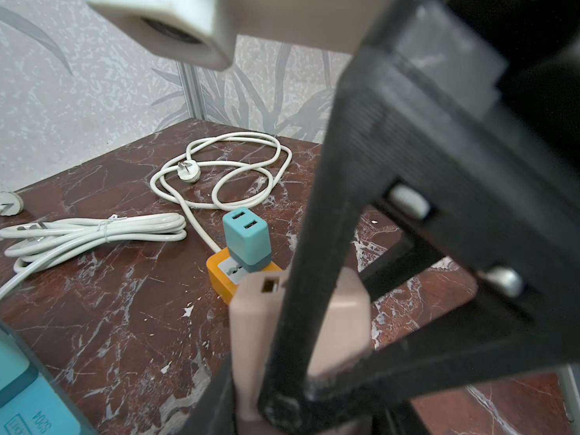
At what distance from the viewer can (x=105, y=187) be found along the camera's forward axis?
448mm

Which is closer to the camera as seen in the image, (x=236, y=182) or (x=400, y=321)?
(x=400, y=321)

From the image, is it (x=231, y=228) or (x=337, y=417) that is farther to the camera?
(x=231, y=228)

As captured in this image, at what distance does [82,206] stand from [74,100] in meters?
0.237

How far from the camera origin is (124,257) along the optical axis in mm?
326

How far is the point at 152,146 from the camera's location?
1.860 feet

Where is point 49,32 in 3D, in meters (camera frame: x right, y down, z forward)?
(-0.398, -0.288, 0.467)

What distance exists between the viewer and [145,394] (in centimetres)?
21.1

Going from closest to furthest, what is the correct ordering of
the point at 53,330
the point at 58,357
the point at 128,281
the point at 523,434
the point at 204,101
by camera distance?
the point at 523,434 < the point at 58,357 < the point at 53,330 < the point at 128,281 < the point at 204,101

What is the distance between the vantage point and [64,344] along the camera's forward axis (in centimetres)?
24.7

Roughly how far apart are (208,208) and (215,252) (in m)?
0.101

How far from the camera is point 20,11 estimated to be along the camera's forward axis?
433 mm

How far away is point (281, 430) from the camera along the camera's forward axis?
69 millimetres

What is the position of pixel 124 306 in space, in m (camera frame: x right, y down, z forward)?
(-0.161, 0.082, 0.273)

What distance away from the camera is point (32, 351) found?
0.243 m

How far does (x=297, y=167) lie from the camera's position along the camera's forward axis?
48.1 centimetres

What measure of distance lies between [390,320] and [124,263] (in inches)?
11.62

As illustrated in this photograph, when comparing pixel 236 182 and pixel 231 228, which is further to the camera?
pixel 236 182

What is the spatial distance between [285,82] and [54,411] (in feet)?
1.938

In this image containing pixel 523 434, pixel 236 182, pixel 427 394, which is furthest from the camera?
pixel 236 182

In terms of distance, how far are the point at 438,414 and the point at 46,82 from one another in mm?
693

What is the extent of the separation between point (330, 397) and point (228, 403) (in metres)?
0.027

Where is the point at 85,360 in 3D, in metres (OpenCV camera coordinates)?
(-0.169, 0.111, 0.234)
